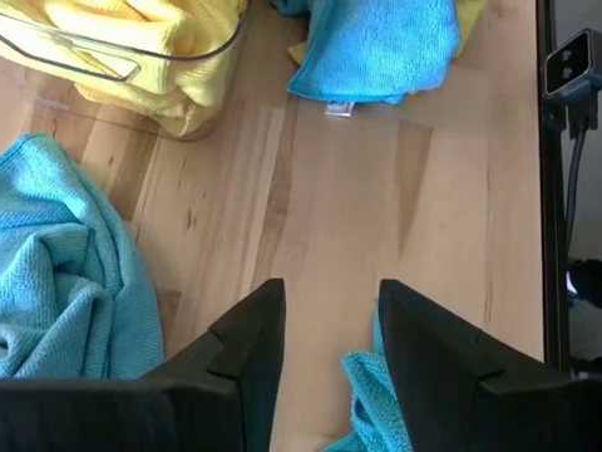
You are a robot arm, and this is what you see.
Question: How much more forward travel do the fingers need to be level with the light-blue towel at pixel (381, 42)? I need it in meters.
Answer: That'd be 0.241 meters.

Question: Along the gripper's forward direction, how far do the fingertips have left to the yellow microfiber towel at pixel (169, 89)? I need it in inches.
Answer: 6.1 inches ahead.

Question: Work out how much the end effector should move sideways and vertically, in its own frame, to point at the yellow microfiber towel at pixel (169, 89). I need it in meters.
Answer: It's 0.087 meters left and 0.051 meters up in the gripper's frame.

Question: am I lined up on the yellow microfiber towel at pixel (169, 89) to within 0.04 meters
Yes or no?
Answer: no

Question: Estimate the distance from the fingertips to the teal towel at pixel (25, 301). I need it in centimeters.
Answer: About 19.1 centimeters.

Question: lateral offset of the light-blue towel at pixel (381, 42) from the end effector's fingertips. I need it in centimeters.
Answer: Just about 5.1 centimeters right.

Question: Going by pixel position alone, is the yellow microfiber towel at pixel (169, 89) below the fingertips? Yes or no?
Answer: No.

